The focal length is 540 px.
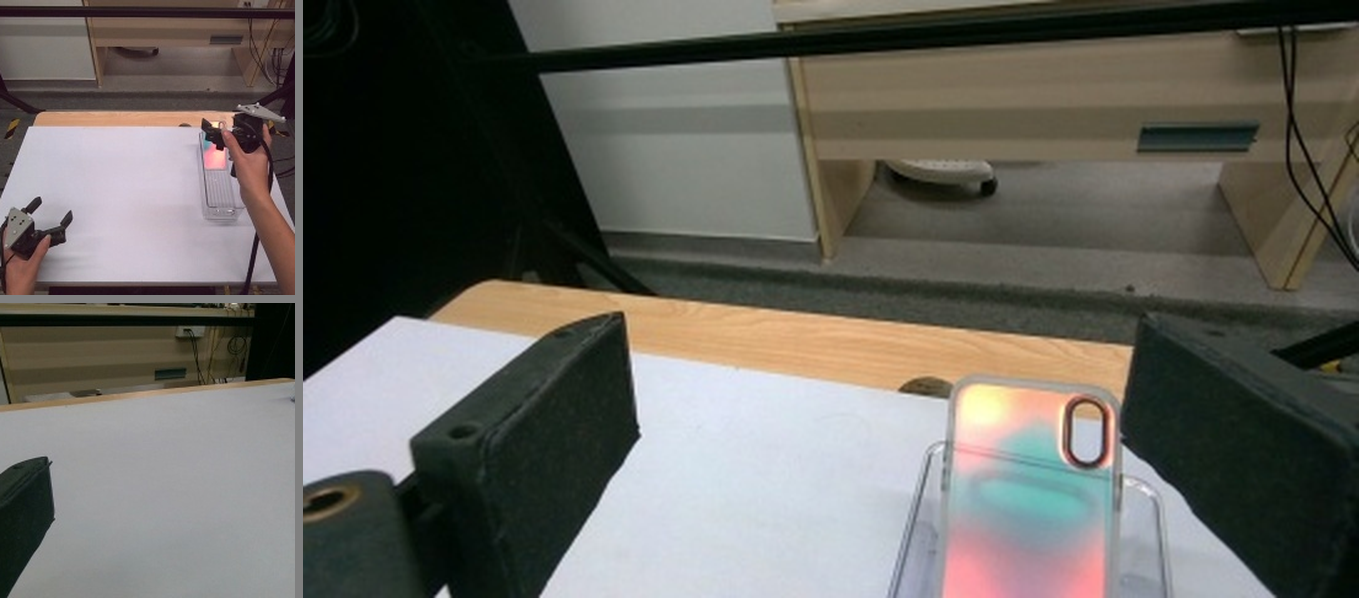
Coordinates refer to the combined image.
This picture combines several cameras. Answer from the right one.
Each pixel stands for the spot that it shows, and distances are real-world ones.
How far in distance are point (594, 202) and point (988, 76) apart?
131.3 cm

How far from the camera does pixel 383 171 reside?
1.24 metres

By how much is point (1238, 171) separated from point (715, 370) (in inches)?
71.03

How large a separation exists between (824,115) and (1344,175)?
3.748 feet

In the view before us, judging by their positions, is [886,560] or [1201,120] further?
[1201,120]

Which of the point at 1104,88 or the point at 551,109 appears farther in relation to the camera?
the point at 551,109

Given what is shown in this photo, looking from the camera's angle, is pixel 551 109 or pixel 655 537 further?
pixel 551 109

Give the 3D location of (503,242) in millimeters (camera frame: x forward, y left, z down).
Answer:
(1492, 904, -152)

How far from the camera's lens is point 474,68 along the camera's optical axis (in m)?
1.25

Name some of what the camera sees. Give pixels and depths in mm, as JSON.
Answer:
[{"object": "case", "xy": [1029, 500], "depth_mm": 239}]

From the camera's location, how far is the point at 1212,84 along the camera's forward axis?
109.2 centimetres

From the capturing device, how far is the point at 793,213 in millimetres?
1604

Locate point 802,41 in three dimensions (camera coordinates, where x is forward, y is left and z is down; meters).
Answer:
(0.977, 0.049, -0.465)

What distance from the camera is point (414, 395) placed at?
46.0 cm

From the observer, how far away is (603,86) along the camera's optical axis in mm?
1525

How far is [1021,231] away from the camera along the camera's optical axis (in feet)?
5.52

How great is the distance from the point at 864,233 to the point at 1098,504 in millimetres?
1598

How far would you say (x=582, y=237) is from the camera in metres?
1.56
